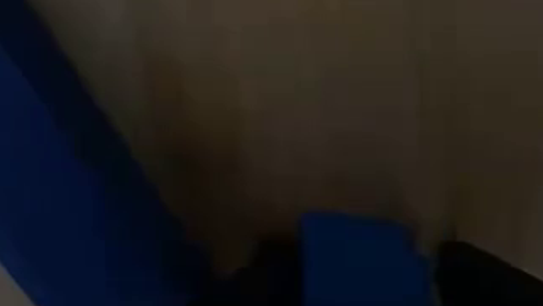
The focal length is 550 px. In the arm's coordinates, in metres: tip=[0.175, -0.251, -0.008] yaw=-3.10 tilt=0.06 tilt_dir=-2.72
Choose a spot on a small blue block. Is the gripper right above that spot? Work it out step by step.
Small blue block: at (356, 305)
Where the gripper would land: (376, 265)
Gap right in the picture ≈ -0.007 m
Gap up in the picture ≈ 0.007 m (measured parallel to the ground, though from here the point appears below the landing spot)
Picture right, in the arm's axes = (cos(yaw), sin(yaw)) = (cos(-3.10), sin(-3.10)) = (-0.999, -0.042)
Picture up, in the arm's axes = (-sin(yaw), cos(yaw)) = (0.042, -0.999)
Move = gap right * picture right + gap up * picture up = -0.007 * (-0.999, -0.042) + 0.007 * (0.042, -0.999) = (0.007, -0.007) m
Target = tip + move = (0.175, -0.251) + (0.007, -0.007) = (0.182, -0.258) m
Distance to move = sqrt(0.007^2 + (-0.007)^2) = 0.010 m
Lined up (within 0.02 m)? 0.010 < 0.02, so yes
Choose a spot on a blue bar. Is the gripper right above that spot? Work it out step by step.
Blue bar: at (0, 139)
Where the gripper would land: (376, 265)
Gap right in the picture ≈ -0.059 m
Gap up in the picture ≈ 0.032 m
Picture right, in the arm's axes = (cos(yaw), sin(yaw)) = (cos(-3.10), sin(-3.10)) = (-0.999, -0.042)
Picture up, in the arm's axes = (-sin(yaw), cos(yaw)) = (0.042, -0.999)
Move = gap right * picture right + gap up * picture up = -0.059 * (-0.999, -0.042) + 0.032 * (0.042, -0.999) = (0.060, -0.029) m
Target = tip + move = (0.175, -0.251) + (0.060, -0.029) = (0.235, -0.280) m
Distance to move = sqrt(0.060^2 + (-0.029)^2) = 0.067 m
Lined up (within 0.02 m)? 0.067 >= 0.02, so no
